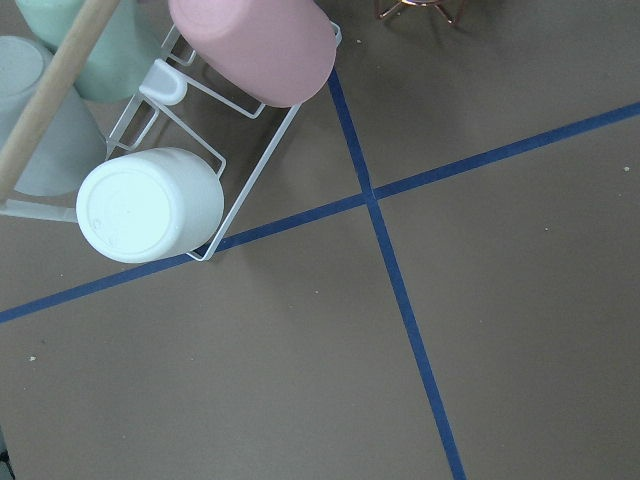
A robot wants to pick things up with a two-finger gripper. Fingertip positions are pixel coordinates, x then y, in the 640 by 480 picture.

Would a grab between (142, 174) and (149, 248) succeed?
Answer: No

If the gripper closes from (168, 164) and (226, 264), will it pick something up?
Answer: No

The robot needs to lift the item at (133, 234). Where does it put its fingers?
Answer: [[147, 279], [163, 136]]

